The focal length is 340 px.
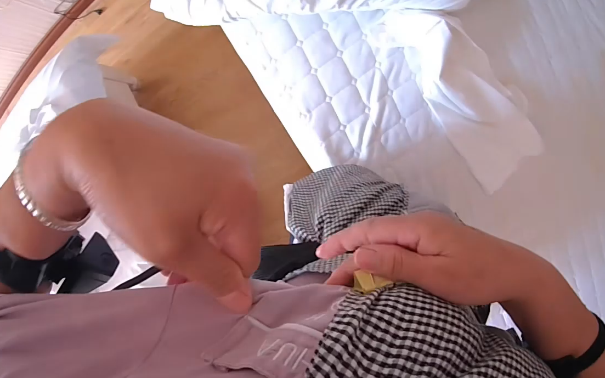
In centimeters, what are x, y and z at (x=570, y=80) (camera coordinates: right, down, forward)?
(69.2, -29.4, 63.2)

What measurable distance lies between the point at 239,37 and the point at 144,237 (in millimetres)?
629

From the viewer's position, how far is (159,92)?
1.38 meters

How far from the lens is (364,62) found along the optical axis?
2.185 feet

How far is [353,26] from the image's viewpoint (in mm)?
641

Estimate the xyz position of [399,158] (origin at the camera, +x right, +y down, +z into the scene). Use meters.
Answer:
(0.213, -0.069, 0.719)

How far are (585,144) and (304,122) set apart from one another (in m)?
0.75

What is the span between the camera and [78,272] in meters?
0.20

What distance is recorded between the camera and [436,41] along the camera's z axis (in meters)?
0.60

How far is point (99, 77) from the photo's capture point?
35.18 inches

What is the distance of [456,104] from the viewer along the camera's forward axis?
64.8 centimetres

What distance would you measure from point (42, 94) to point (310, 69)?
0.84 m

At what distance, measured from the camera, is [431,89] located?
664 mm

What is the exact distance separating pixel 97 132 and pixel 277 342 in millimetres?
129

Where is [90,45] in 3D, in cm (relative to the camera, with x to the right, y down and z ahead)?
(-71.8, -49.8, 90.1)

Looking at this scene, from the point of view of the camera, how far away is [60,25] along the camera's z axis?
1252 millimetres
